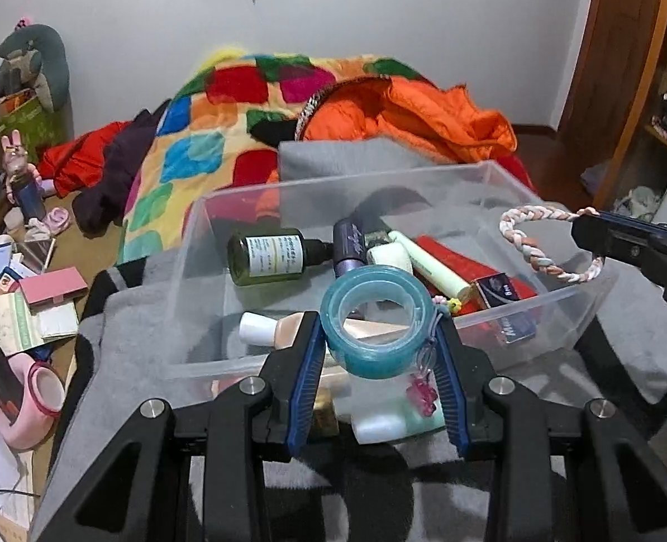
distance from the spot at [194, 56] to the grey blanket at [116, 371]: 163.9cm
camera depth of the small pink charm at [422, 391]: 17.3cm
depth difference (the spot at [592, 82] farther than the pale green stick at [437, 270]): 123.9cm
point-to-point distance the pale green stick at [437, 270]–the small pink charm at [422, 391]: 9.7cm
